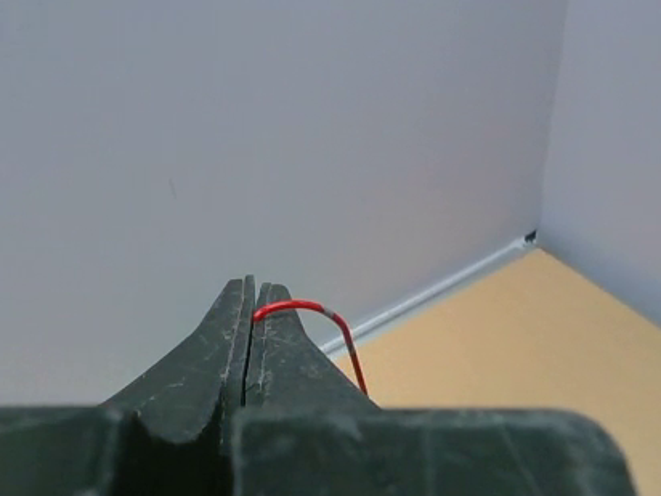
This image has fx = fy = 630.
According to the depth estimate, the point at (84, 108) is 52 cm from the camera.
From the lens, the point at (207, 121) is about 60 cm away.
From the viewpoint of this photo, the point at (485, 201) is 91 cm away.
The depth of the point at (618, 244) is 89 cm.
